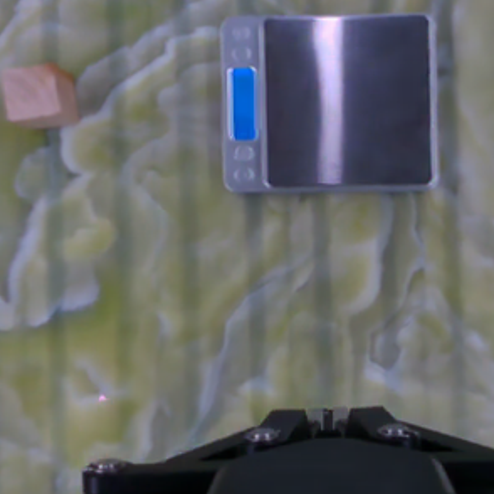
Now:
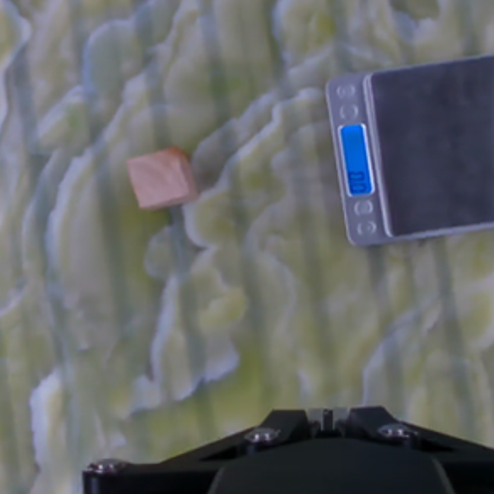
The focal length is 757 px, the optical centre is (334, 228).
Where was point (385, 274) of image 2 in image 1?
[261, 225]
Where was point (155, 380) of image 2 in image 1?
[10, 302]
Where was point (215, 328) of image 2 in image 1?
[79, 258]
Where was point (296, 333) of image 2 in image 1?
[161, 274]
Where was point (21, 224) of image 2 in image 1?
out of view
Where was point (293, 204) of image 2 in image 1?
[175, 142]
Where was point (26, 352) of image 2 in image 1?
out of view
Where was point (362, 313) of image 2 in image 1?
[231, 262]
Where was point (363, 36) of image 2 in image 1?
out of view
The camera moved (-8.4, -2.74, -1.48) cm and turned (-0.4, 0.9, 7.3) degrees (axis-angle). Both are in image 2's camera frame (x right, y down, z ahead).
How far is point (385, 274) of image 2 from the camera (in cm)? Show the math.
Same point in image 1: (261, 225)
Lens distortion: small
Corrected for the turn = (261, 225) rotated by (0.4, -0.9, -7.3) degrees = (249, 230)
Parallax in x = 249 - 385 = -136 px
Pixels from centre = 249 - 334 = -85 px
Depth = (focal length * move right - pixels from centre * move ahead) / parallax = (757 * (-8.4) - (-85) * (-1.48)) / (-136) = (-6358.8 - 125.8) / (-136) = -6484.6 / (-136) = 47.7 cm
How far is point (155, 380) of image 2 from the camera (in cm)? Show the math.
Same point in image 1: (10, 302)
Lens distortion: small
Corrected for the turn = (10, 302) rotated by (0.4, -0.9, -7.3) degrees = (8, 339)
Parallax in x = 8 - 155 = -147 px
Pixels from centre = 8 - 334 = -326 px
Depth = (focal length * move right - pixels from centre * move ahead) / parallax = (757 * (-8.4) - (-326) * (-1.48)) / (-147) = (-6358.8 - 482.48) / (-147) = -6841.28 / (-147) = 46.5 cm
